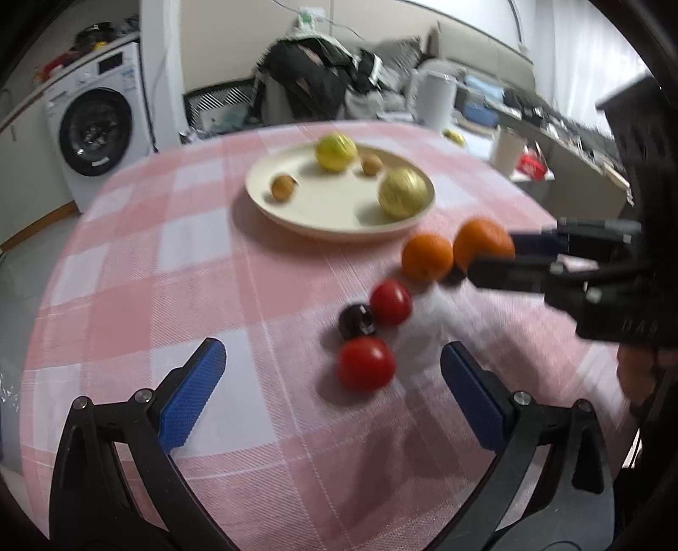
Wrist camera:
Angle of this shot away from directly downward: 41 deg
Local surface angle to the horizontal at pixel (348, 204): 1 deg
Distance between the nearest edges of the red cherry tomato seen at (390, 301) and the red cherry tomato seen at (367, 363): 25 mm
